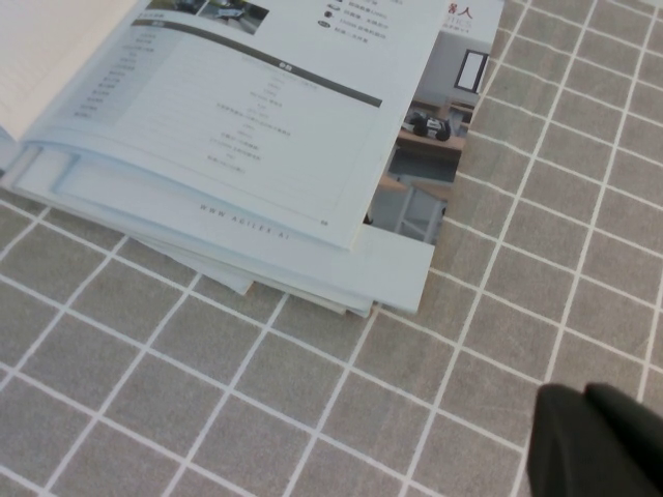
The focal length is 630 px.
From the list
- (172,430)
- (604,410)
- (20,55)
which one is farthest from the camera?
(20,55)

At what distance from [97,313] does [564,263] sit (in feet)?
0.85

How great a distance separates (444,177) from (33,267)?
0.23 meters

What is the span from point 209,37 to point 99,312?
19.5cm

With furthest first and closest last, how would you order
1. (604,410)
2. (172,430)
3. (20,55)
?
(20,55)
(172,430)
(604,410)

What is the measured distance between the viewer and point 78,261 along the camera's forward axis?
33.3 centimetres

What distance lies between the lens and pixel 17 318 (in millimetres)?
313

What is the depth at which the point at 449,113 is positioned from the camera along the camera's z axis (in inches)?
16.10

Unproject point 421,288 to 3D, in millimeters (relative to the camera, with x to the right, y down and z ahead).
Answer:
(49, 14, 336)

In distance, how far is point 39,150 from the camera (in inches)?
14.14

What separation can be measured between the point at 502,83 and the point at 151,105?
23.9 cm

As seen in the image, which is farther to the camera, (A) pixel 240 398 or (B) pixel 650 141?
(B) pixel 650 141

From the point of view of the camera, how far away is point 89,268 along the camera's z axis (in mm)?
332

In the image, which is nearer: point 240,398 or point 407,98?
point 240,398

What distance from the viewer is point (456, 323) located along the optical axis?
340mm

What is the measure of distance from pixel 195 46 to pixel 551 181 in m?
0.24

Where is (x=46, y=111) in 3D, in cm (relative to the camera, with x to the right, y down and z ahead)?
(-16.6, -8.9, 37.2)

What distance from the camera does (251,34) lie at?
16.32 inches

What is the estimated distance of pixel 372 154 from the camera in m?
0.38

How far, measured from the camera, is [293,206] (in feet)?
1.15

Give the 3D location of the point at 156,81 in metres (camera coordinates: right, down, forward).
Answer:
(-0.104, -0.110, 0.383)

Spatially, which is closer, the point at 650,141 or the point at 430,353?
the point at 430,353
